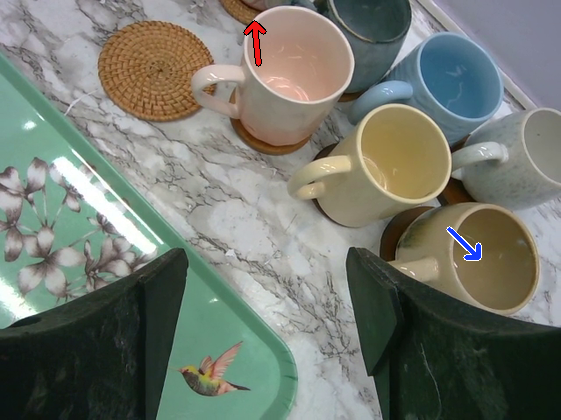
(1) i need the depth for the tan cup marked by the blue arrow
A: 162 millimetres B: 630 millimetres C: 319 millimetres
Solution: C
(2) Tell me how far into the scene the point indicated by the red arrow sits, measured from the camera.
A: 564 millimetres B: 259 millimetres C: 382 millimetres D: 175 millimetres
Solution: B
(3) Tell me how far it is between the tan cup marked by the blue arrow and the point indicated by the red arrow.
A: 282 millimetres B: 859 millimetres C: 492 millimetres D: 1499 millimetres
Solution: A
